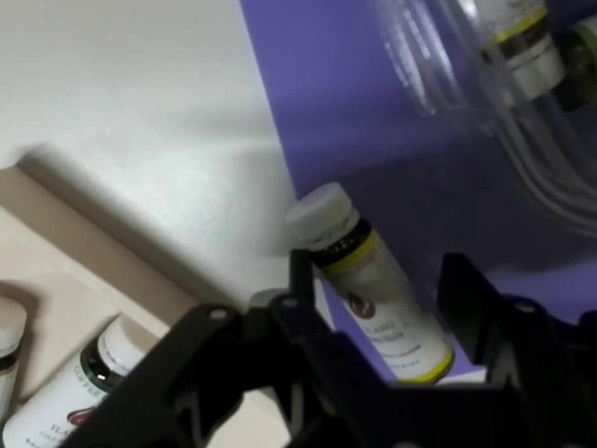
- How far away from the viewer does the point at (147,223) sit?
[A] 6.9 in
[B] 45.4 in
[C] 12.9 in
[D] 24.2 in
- [A]
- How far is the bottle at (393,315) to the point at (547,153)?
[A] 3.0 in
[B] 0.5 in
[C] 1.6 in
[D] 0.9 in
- [A]
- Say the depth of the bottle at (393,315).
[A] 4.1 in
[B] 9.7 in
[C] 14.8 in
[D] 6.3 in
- [D]
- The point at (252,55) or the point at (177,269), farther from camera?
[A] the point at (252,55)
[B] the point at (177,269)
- [B]
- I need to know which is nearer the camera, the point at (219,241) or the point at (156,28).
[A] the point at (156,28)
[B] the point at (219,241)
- [A]
